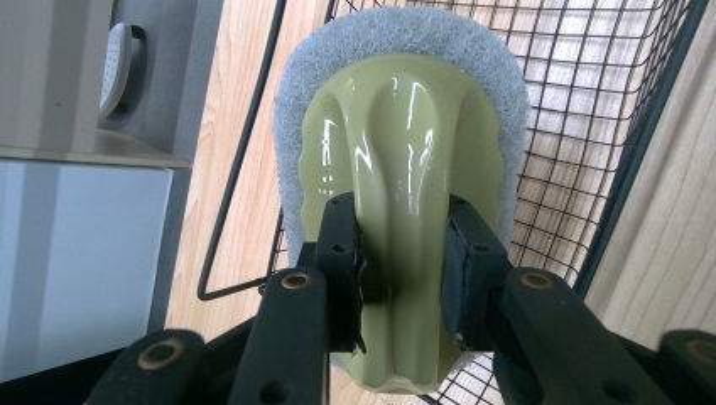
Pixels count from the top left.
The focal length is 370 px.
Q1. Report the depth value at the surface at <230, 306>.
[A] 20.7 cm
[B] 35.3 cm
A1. B

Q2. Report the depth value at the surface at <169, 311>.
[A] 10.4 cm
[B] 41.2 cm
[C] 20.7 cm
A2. B

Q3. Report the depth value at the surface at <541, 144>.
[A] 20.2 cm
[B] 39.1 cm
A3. A

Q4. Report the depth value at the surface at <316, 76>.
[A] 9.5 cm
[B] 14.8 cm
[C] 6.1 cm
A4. A

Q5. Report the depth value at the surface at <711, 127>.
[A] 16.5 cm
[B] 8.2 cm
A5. A

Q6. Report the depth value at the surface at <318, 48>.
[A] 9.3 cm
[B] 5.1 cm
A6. A

